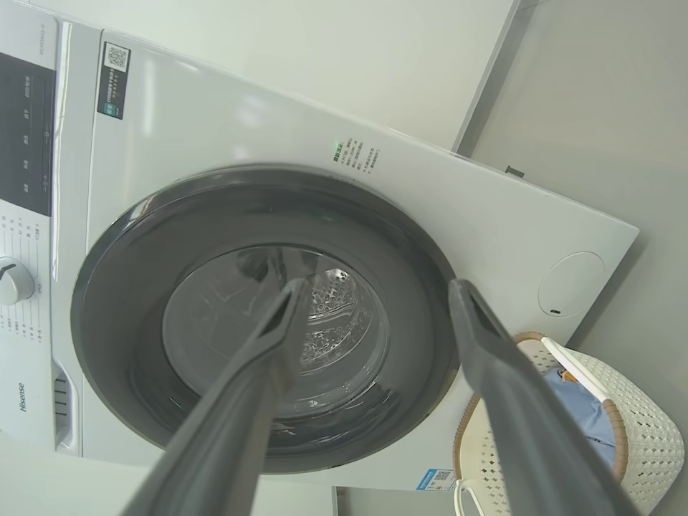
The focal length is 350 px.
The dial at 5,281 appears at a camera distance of 15.6 in.
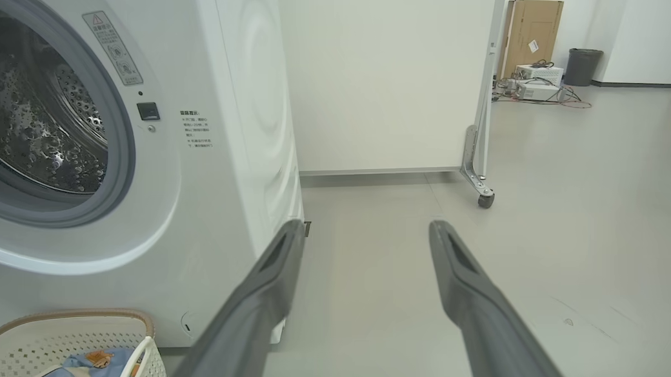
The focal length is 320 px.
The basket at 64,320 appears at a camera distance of 20.0 in.
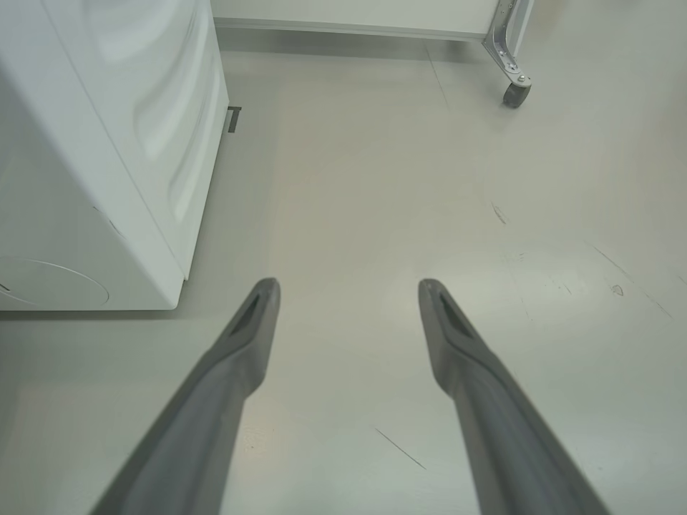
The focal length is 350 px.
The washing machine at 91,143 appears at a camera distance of 9.4 in.
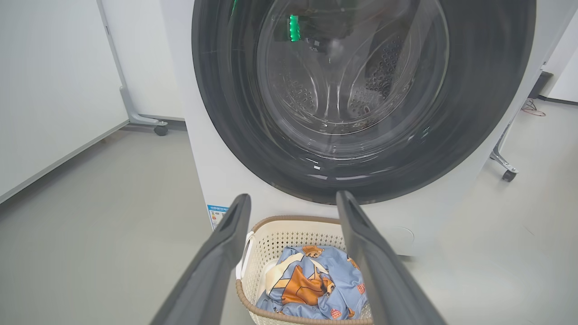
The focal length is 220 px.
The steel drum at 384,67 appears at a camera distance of 15.1 in.
